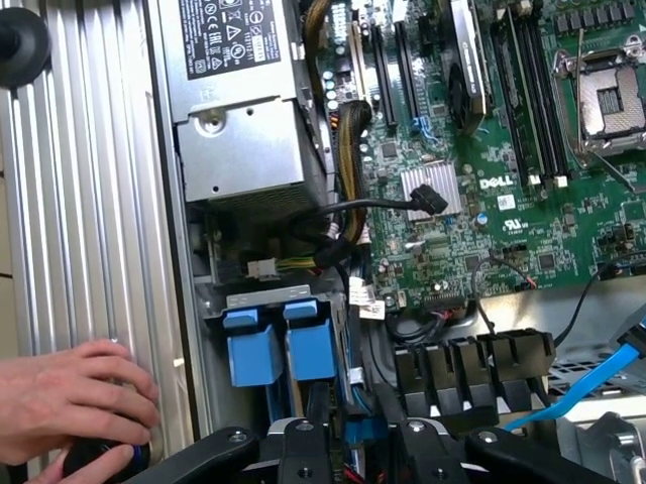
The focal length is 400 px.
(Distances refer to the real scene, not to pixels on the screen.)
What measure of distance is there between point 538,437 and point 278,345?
6.72 inches

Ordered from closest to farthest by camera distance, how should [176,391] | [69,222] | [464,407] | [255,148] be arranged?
1. [255,148]
2. [464,407]
3. [176,391]
4. [69,222]

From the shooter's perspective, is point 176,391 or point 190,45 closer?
point 190,45

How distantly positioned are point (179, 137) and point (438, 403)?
22.3 cm

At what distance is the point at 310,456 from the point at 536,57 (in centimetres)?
36.8

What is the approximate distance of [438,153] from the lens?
13.50 inches

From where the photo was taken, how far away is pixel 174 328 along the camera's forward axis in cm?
38.4

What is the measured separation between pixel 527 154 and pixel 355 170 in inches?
6.03

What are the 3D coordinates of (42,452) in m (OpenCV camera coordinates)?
(-0.237, 0.175, 0.334)

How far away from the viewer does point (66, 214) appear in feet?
1.332

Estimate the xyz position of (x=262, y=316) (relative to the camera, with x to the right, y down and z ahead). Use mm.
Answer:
(-32, 38, 216)

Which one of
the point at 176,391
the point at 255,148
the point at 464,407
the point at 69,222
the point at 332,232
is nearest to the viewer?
the point at 255,148

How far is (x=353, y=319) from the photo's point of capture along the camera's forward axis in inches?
10.85

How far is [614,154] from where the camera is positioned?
325 mm

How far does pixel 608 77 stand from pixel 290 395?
36.1 centimetres

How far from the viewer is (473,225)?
33.5 centimetres

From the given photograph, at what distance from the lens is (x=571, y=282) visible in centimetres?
32.5

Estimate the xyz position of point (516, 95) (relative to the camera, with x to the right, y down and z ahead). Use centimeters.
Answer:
(15.7, -12.3, 31.9)

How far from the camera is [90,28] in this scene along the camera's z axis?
414 mm

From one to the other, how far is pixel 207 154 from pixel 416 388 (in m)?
0.192

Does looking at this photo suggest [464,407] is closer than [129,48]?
Yes

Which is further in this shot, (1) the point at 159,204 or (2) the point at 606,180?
(1) the point at 159,204

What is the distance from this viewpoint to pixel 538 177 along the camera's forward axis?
0.314 m
